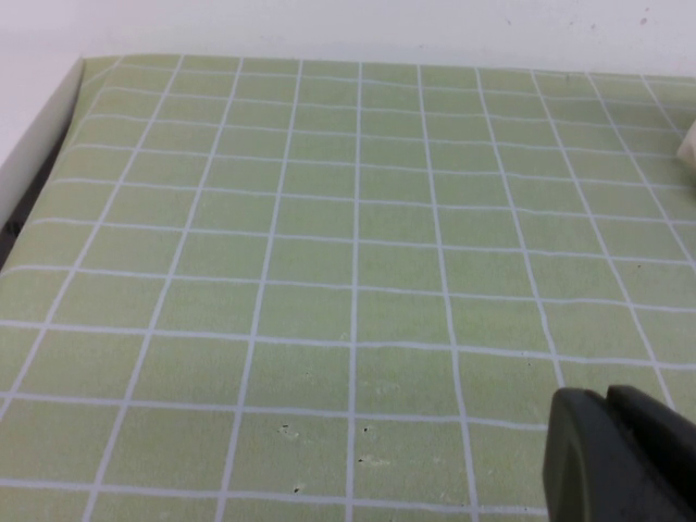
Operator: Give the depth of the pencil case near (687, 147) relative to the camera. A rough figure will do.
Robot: It's 0.50 m away.
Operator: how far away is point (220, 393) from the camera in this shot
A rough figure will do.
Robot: Its depth is about 0.33 m.
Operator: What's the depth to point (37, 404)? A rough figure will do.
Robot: Depth: 0.32 m.
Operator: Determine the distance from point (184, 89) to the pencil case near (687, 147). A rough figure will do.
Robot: Approximately 0.42 m.
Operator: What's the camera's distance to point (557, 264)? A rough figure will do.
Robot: Around 0.42 m.
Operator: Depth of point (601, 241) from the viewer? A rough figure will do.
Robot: I'd estimate 0.45 m.
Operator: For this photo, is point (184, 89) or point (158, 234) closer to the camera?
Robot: It looks like point (158, 234) is nearer.
